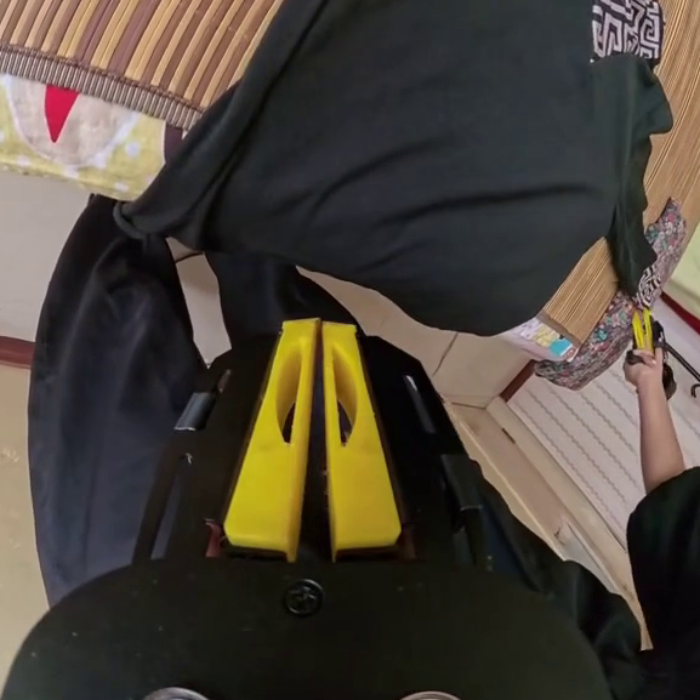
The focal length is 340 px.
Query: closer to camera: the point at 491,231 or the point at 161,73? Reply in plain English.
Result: Between the point at 491,231 and the point at 161,73, the one closer to the camera is the point at 161,73.
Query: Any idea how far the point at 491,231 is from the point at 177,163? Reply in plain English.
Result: The segment joining the point at 491,231 and the point at 177,163 has a length of 0.268 m.
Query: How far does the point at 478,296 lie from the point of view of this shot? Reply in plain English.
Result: The point at 478,296 has a depth from the camera of 0.373 m.
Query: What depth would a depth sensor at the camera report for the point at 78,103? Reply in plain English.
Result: In this image, the depth of the point at 78,103 is roughly 0.109 m.
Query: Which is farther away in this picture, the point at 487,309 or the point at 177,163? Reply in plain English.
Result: Comparing the point at 177,163 and the point at 487,309, the more distant object is the point at 487,309.
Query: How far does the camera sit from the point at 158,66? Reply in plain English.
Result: Along the camera's viewing axis, the point at 158,66 is 0.118 m out.
